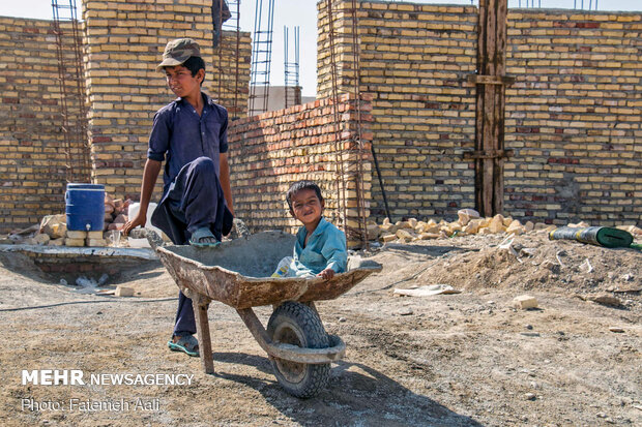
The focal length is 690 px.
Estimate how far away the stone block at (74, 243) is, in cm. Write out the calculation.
Opposite edges: (64, 242), (85, 243)
Real size ≈ 26.1 cm
Size in pixels = √((85 - 64)² + (243 - 242)²) = 21 px
Depth = focal length · real size / size in pixels = 690 · 26.1 / 21 = 857.6 cm
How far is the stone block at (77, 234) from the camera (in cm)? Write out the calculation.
Opposite edges: (66, 234), (86, 235)
Real size ≈ 26.1 cm
Size in pixels = √((86 - 66)² + (235 - 234)²) = 20 px
Depth = focal length · real size / size in pixels = 690 · 26.1 / 20 = 900.5 cm
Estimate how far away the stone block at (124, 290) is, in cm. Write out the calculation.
Opposite edges: (114, 290), (134, 291)
Real size ≈ 20.3 cm
Size in pixels = √((134 - 114)² + (291 - 290)²) = 20 px
Depth = focal length · real size / size in pixels = 690 · 20.3 / 20 = 700.4 cm
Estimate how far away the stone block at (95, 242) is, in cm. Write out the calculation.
Opposite edges: (85, 242), (106, 242)
Real size ≈ 27.1 cm
Size in pixels = 106 - 85 = 21 px
Depth = focal length · real size / size in pixels = 690 · 27.1 / 21 = 890.4 cm
